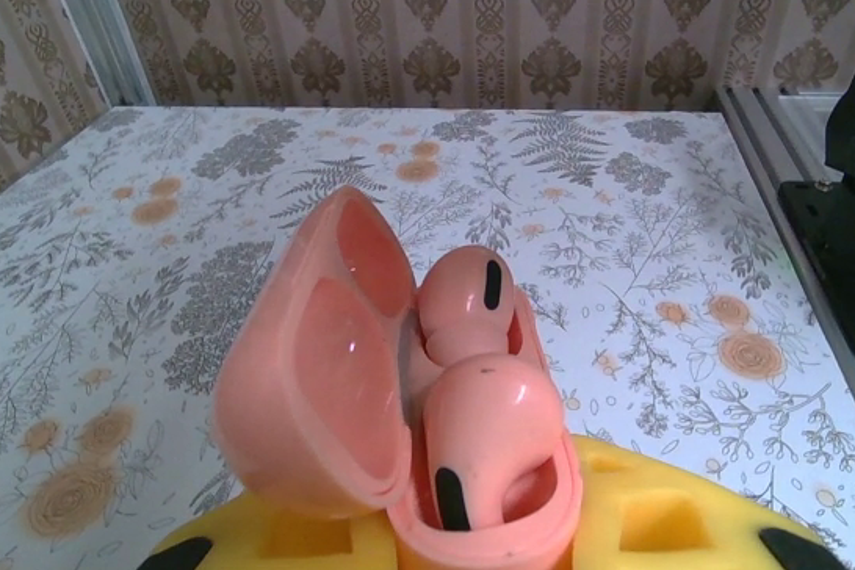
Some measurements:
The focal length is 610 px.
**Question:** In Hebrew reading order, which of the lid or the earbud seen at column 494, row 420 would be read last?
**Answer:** The lid

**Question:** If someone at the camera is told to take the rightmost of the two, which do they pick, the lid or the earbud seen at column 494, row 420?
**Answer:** The earbud

